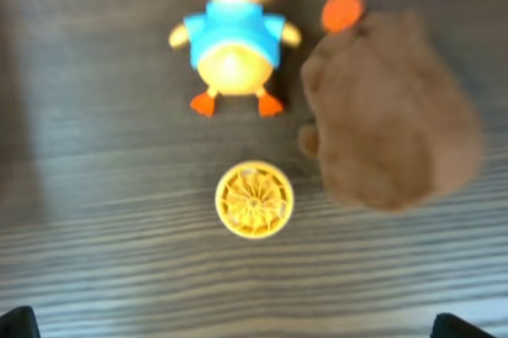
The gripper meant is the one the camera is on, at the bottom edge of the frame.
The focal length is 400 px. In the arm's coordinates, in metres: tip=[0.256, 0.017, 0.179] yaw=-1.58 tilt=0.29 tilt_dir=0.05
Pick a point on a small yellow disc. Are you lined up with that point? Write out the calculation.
Small yellow disc: at (253, 188)
Where the gripper would land: (246, 200)
Offset right in the picture ≈ 0.005 m
Offset up in the picture ≈ 0.008 m
Picture right, in the arm's axes = (cos(yaw), sin(yaw)) = (cos(-1.58), sin(-1.58)) = (-0.009, -1.000)
Picture up, in the arm's axes = (-sin(yaw), cos(yaw)) = (1.000, -0.009)
Move = offset right · picture right + offset up · picture up = 0.005 · (-0.009, -1.000) + 0.008 · (1.000, -0.009) = (0.008, -0.005) m
Target = tip + move = (0.256, 0.017) + (0.008, -0.005) = (0.264, 0.012) m
Length of the move = √(0.008² + (-0.005)²) = 0.009 m
Lined up (within 0.02 m)? 0.009 < 0.02, so yes
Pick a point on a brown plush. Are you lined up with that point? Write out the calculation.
Brown plush: at (393, 140)
Where the gripper would land: (246, 200)
Offset right in the picture ≈ 0.075 m
Offset up in the picture ≈ 0.042 m
Picture right, in the arm's axes = (cos(yaw), sin(yaw)) = (cos(-1.58), sin(-1.58)) = (-0.009, -1.000)
Picture up, in the arm's axes = (-sin(yaw), cos(yaw)) = (1.000, -0.009)
Move = offset right · picture right + offset up · picture up = 0.075 · (-0.009, -1.000) + 0.042 · (1.000, -0.009) = (0.041, -0.075) m
Target = tip + move = (0.256, 0.017) + (0.041, -0.075) = (0.297, -0.058) m
Length of the move = √(0.041² + (-0.075)²) = 0.085 m
Lined up (within 0.02 m)? 0.085 ≥ 0.02, so no
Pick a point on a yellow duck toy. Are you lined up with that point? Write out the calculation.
Yellow duck toy: at (234, 35)
Where the gripper would land: (246, 200)
Offset right in the picture ≈ -0.007 m
Offset up in the picture ≈ 0.099 m
Picture right, in the arm's axes = (cos(yaw), sin(yaw)) = (cos(-1.58), sin(-1.58)) = (-0.009, -1.000)
Picture up, in the arm's axes = (-sin(yaw), cos(yaw)) = (1.000, -0.009)
Move = offset right · picture right + offset up · picture up = -0.007 · (-0.009, -1.000) + 0.099 · (1.000, -0.009) = (0.099, 0.006) m
Target = tip + move = (0.256, 0.017) + (0.099, 0.006) = (0.355, 0.023) m
Length of the move = √(0.099² + 0.006²) = 0.099 m
Lined up (within 0.02 m)? 0.099 ≥ 0.02, so no
